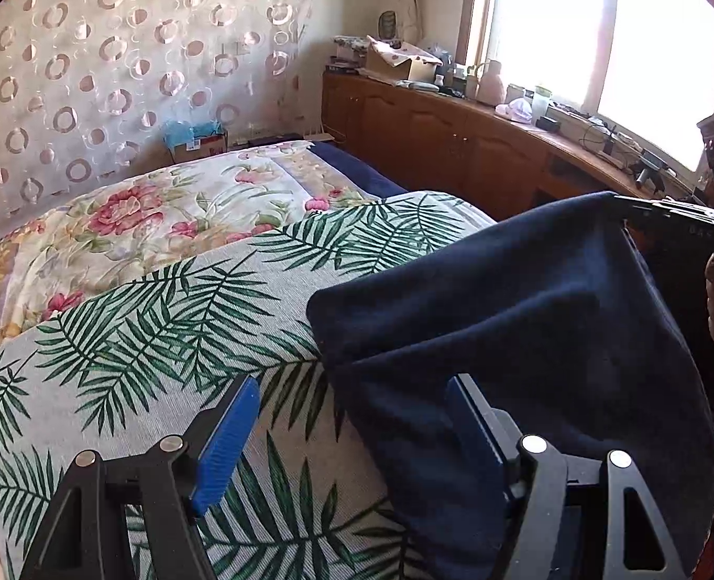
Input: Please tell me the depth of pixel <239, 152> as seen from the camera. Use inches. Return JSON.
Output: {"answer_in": 45}
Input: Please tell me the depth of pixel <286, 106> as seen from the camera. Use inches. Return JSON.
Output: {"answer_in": 68}
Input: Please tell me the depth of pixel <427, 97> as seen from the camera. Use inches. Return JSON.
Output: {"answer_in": 50}
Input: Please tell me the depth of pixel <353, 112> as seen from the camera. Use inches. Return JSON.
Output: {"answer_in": 66}
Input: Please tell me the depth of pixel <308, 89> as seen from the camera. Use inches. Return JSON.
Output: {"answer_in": 68}
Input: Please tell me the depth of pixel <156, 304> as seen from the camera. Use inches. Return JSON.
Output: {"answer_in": 8}
